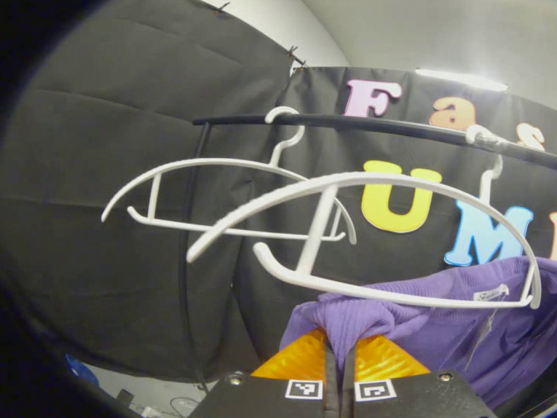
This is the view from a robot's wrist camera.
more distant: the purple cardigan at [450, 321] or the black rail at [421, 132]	the black rail
